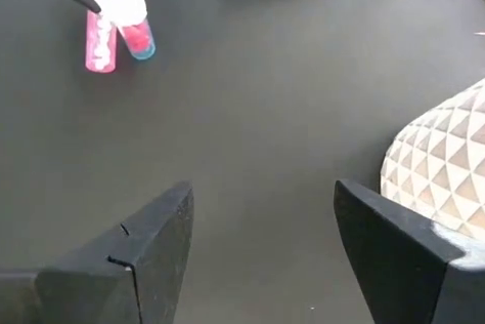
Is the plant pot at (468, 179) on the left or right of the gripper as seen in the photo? right
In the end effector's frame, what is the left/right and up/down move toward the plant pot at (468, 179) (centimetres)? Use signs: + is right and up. 11, -2
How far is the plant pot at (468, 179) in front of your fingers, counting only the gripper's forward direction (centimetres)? 6
